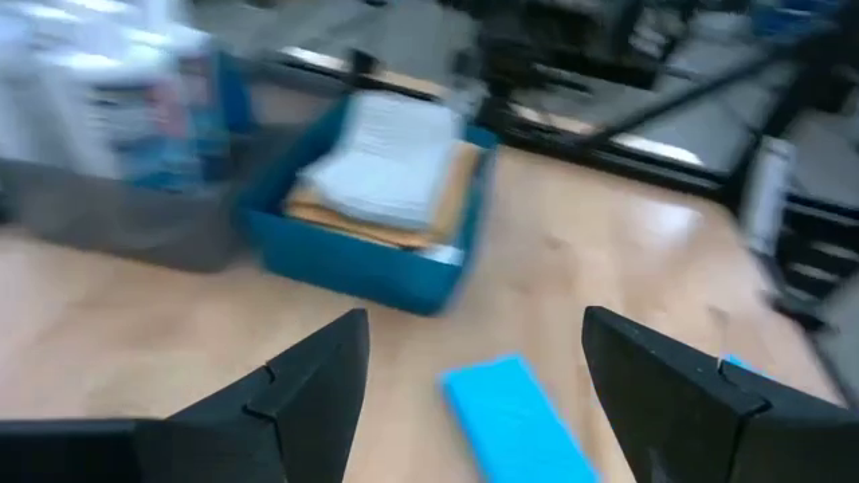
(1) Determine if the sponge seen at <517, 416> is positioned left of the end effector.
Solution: no
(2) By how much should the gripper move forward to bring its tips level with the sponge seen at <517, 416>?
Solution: 13.6 cm
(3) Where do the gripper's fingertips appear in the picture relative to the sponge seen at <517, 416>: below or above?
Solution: above
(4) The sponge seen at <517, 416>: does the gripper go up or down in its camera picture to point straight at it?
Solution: down
